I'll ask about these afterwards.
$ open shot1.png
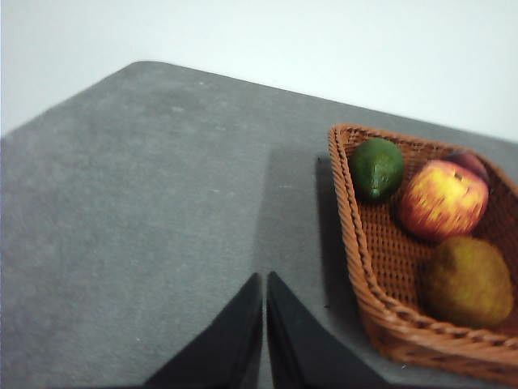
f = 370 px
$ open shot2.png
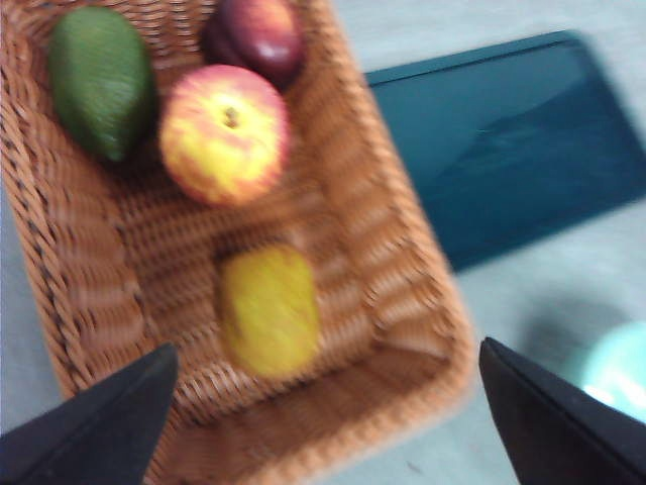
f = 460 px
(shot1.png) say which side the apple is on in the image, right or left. right
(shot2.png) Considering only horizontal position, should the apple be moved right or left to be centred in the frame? right
